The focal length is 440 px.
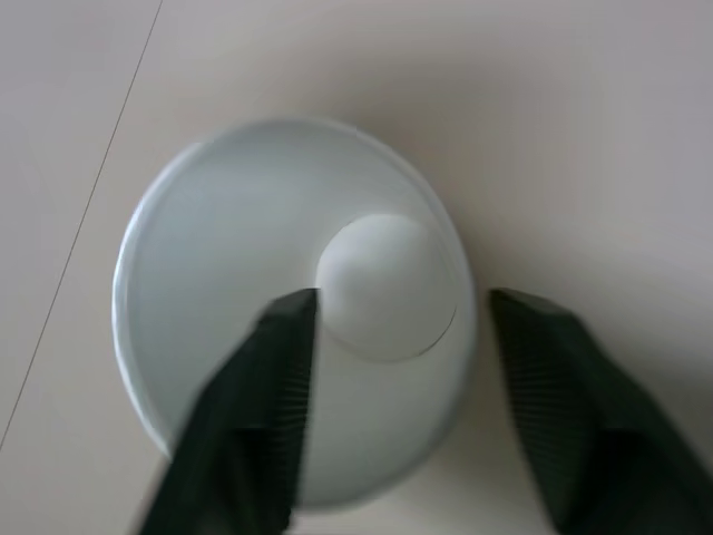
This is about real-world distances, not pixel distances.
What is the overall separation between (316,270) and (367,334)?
2.9cm

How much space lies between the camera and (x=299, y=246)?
145mm

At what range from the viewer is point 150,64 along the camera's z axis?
0.782 feet

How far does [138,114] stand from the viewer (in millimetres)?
239

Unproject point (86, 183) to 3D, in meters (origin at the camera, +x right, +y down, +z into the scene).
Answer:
(-0.155, -0.049, 0.250)

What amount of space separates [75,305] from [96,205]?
58 millimetres

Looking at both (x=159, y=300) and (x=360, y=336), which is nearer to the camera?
(x=159, y=300)

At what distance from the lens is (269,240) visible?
5.22 inches

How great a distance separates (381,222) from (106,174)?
0.594 ft

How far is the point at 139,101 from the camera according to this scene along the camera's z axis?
0.784 feet

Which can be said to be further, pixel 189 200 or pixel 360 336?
pixel 360 336

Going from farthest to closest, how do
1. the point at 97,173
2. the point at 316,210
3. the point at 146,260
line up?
the point at 97,173
the point at 316,210
the point at 146,260

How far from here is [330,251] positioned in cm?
15.4

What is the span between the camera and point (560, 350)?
0.07m

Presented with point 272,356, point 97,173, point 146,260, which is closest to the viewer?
point 272,356

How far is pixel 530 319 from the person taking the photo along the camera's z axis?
3.17 inches

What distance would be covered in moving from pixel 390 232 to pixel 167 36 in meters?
0.18

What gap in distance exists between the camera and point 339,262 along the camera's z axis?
0.15 meters

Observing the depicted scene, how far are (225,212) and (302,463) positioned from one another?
6.6 centimetres

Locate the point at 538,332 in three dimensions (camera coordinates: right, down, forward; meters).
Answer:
(0.032, 0.011, 0.077)

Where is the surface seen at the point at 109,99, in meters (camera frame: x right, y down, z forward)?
(-0.141, -0.097, 0.248)

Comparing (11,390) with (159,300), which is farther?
(11,390)

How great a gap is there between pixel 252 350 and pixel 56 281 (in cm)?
24.1
